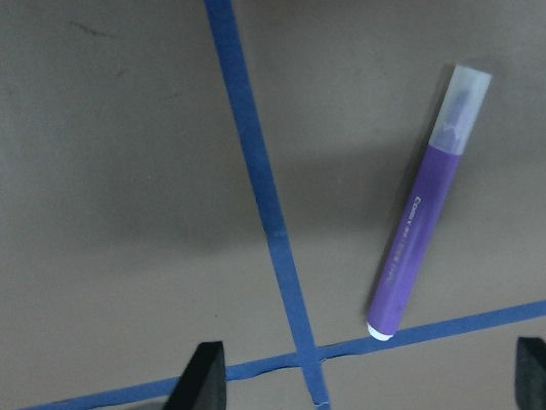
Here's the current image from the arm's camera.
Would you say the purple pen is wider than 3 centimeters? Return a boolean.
False

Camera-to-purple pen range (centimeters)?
Around 19.6 centimeters.

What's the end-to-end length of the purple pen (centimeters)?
Around 13.3 centimeters.

